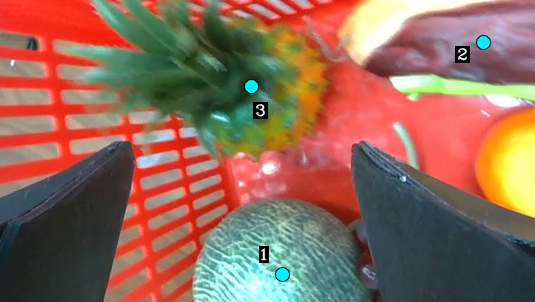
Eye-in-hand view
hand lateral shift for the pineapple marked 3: 6 mm right
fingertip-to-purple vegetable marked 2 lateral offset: 145 mm right
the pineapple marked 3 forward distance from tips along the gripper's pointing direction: 77 mm
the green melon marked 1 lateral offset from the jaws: 23 mm right
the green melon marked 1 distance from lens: 229 mm
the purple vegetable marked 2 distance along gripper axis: 99 mm
